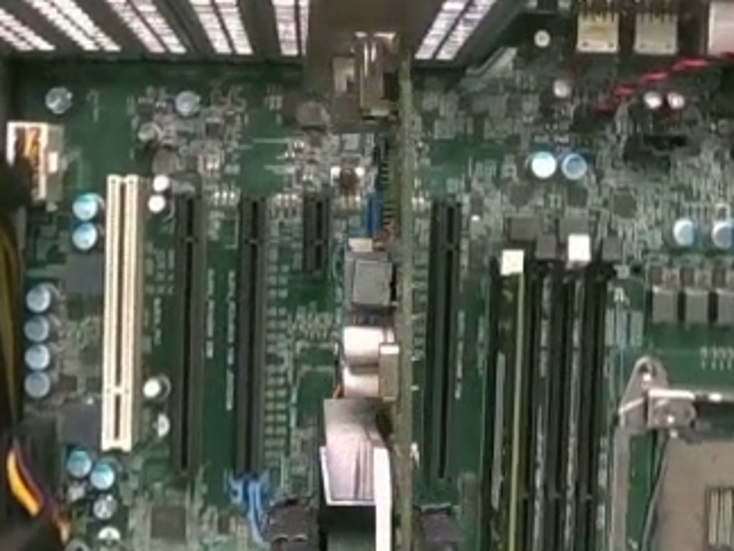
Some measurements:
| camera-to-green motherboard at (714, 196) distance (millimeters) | 291 |
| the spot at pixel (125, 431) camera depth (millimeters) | 267 |
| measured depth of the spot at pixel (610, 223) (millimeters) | 289 |
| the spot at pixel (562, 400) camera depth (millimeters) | 287 |
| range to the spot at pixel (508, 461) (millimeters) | 288 |
